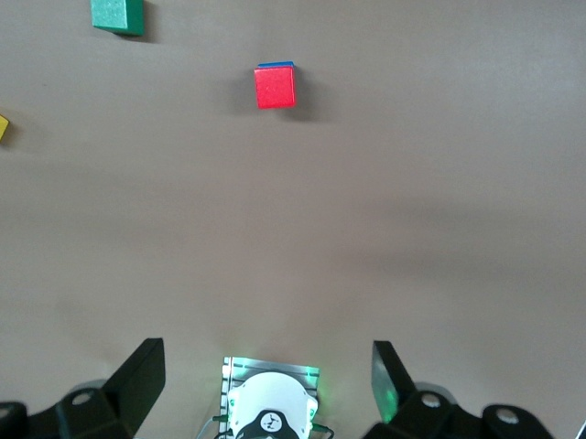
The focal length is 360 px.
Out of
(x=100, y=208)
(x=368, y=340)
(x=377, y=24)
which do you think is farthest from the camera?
(x=368, y=340)

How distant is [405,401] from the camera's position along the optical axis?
112mm

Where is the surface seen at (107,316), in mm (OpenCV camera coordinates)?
(-366, 187, 686)

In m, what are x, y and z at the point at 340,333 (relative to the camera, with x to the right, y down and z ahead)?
(0.087, 0.217, 0.683)

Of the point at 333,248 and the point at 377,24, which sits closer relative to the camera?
the point at 377,24

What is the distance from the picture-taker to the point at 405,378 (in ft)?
0.389

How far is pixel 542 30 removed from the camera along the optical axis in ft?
1.663

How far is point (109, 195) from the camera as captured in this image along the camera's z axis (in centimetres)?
60.4

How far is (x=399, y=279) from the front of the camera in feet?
2.109

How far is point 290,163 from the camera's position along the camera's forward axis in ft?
1.899

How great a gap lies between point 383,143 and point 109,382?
0.524 m

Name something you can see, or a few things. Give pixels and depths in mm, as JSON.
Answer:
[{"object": "blue cube", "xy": [275, 64], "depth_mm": 484}, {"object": "red block", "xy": [275, 87], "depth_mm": 459}]

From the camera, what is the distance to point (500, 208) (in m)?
0.594

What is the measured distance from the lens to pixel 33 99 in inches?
21.83

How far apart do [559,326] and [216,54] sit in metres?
0.777

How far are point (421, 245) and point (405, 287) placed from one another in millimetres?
86

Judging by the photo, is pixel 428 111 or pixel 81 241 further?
pixel 81 241

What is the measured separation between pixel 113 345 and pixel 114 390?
698 millimetres
